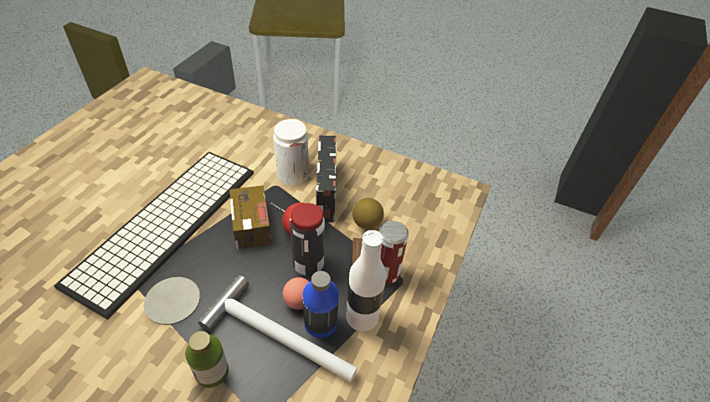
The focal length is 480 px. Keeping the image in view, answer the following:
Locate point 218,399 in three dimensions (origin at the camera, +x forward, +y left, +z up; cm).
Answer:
(76.0, 21.7, -31.8)

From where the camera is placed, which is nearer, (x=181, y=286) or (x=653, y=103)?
(x=181, y=286)

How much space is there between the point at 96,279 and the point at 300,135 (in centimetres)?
47.6

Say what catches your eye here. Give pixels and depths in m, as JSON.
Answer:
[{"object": "ball", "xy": [367, 213], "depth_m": 0.970}, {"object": "box", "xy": [326, 177], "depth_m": 0.974}, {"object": "can", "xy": [393, 248], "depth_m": 0.836}]

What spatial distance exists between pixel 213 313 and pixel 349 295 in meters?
0.243

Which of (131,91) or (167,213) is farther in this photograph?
(131,91)

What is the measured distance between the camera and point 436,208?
1069mm

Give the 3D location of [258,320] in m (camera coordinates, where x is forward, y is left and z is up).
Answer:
(0.829, 0.169, -0.208)

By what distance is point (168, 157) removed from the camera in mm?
1136

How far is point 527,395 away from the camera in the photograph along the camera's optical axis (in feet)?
5.062

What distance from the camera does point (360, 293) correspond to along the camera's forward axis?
0.765m

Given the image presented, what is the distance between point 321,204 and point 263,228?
130mm

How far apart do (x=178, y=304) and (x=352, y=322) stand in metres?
0.319

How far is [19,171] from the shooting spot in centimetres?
107.7

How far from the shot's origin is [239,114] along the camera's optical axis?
49.71 inches

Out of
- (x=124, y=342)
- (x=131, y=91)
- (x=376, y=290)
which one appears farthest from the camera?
(x=131, y=91)

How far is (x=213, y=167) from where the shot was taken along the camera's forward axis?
109.7 cm

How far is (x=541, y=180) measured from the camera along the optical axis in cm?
224.4
